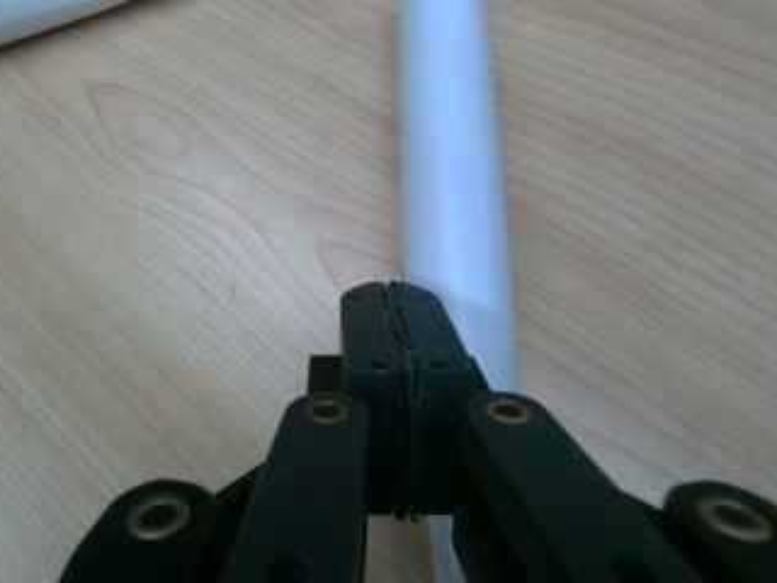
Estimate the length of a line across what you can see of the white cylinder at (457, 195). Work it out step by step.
Physical size ≈ 2.5 cm
Endpoints: (405, 198), (504, 193)
Size in the image = √((504 - 405)² + (198 - 193)²) = 99 px
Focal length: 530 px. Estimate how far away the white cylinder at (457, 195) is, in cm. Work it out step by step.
Distance from the camera = focal length × physical size / size in the image = 530 × 2.5 / 99 = 13.4 cm
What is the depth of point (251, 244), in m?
0.143
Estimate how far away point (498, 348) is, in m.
0.100
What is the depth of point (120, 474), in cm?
12.4
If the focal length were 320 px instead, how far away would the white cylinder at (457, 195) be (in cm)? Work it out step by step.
Distance from the camera = focal length × physical size / size in the image = 320 × 2.5 / 99 = 8.1 cm
